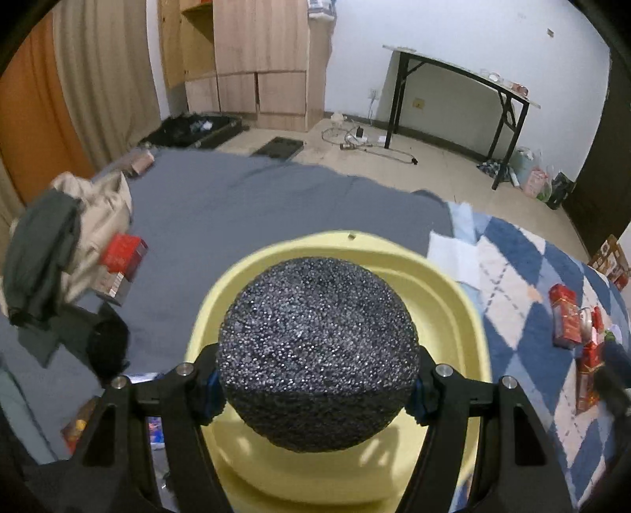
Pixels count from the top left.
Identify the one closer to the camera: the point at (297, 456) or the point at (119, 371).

point at (297, 456)

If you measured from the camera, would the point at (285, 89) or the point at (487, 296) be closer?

point at (487, 296)

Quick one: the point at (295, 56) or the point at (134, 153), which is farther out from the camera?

point at (295, 56)

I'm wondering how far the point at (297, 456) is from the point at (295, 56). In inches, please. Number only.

70.9

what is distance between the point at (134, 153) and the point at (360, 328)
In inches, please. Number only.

21.9

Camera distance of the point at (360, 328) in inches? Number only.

3.0

